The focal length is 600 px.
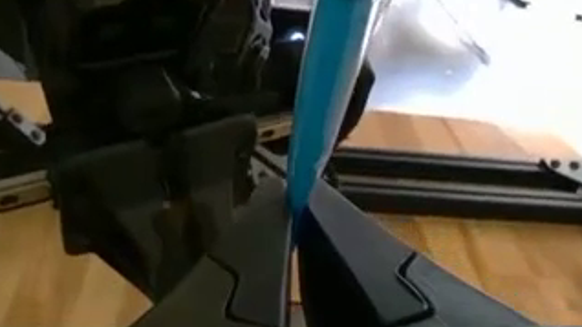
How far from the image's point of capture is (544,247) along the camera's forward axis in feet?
1.702

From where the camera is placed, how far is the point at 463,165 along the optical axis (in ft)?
1.875

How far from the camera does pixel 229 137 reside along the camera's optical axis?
20.7cm

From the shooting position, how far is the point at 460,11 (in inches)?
146.39

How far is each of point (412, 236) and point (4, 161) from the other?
0.366 metres

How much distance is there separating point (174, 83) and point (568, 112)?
2801 mm

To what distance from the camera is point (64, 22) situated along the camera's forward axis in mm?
181

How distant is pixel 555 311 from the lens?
1.499 feet

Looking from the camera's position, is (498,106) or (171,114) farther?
(498,106)

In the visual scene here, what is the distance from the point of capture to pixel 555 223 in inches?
21.59

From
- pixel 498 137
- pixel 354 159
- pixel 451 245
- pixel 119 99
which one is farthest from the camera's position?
pixel 498 137

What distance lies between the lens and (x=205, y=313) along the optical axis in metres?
0.062

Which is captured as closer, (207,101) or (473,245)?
(207,101)

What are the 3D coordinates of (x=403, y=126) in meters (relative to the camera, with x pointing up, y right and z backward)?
(0.040, 0.118, -0.641)

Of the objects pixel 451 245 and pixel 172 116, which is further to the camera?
pixel 451 245

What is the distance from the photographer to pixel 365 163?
552 mm

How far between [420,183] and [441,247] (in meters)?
0.066

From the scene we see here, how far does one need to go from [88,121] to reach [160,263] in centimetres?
5.6

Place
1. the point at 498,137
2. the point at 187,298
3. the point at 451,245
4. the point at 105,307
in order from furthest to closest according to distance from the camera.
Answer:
the point at 498,137
the point at 451,245
the point at 105,307
the point at 187,298

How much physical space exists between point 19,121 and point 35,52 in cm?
25.6

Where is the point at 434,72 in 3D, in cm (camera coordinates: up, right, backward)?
(44.3, 68.1, -287.3)

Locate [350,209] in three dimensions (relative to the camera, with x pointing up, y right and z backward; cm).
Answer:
(-0.7, 0.9, -9.2)

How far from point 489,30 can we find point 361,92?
11.530 ft
